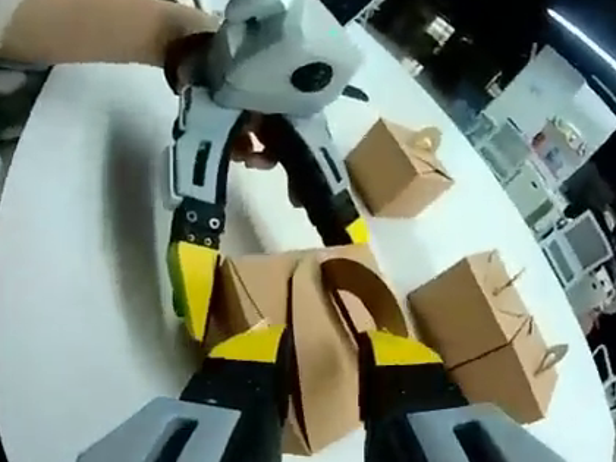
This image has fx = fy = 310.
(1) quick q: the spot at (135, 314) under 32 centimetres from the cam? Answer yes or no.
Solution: Yes
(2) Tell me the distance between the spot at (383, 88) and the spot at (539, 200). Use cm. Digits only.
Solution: 253.2
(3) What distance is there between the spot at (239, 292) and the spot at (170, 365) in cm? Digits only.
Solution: 8.7
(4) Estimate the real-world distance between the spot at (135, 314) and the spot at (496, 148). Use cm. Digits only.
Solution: 331.9
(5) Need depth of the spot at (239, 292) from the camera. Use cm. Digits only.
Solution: 13.3
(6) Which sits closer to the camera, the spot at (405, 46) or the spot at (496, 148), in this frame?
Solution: spot at (496, 148)
